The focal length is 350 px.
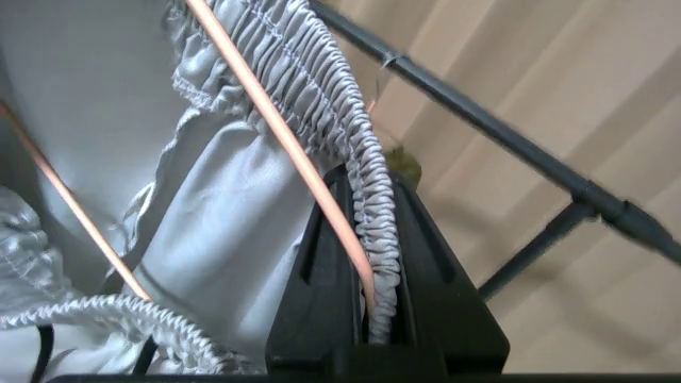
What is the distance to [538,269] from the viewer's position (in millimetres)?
743
